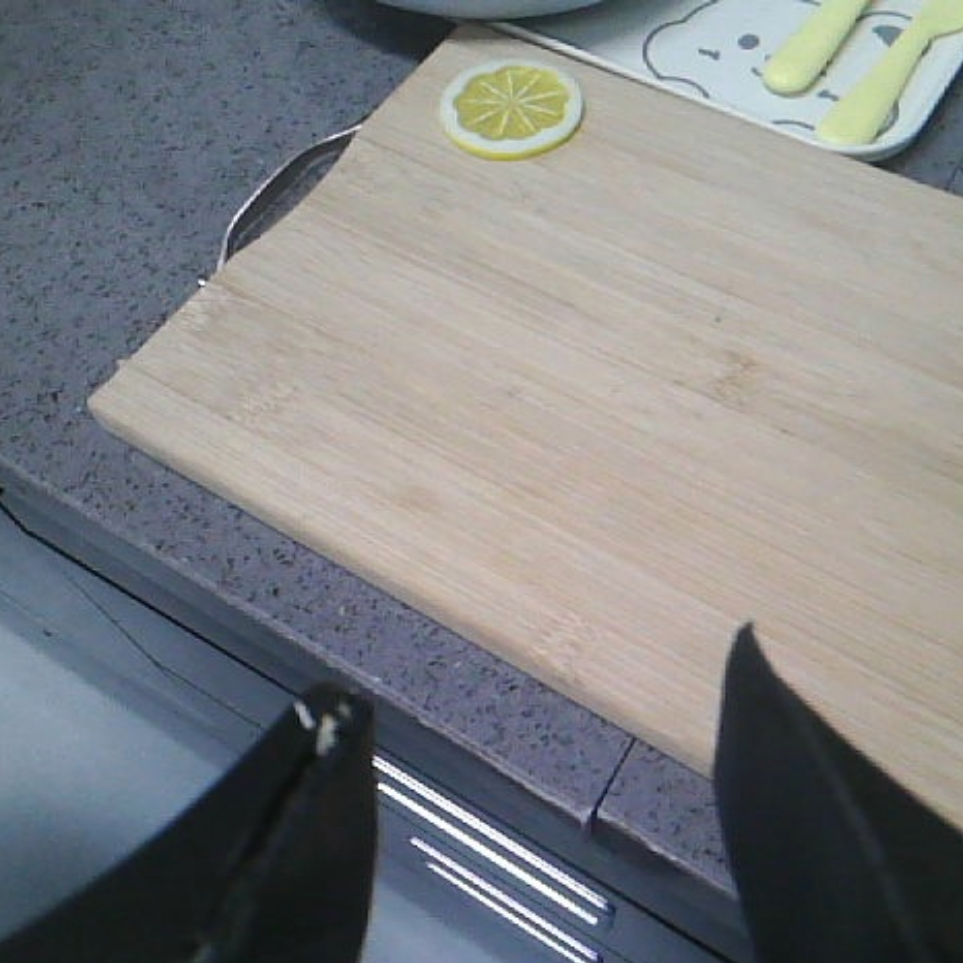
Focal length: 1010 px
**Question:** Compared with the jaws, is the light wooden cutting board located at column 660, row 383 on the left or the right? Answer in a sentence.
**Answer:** To grasp the light wooden cutting board located at column 660, row 383, the jaws have to slide right.

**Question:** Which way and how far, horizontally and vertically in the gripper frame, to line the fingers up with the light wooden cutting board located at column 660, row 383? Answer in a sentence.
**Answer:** The sideways and vertical offset from the gripper's axis to the light wooden cutting board located at column 660, row 383 is 4.3 centimetres to the right and 2.2 centimetres down.

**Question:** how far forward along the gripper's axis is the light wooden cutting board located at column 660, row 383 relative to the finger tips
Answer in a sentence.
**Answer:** Ignoring sideways offset, the light wooden cutting board located at column 660, row 383 is ahead of the fingertips along the approach axis by 23.6 centimetres.

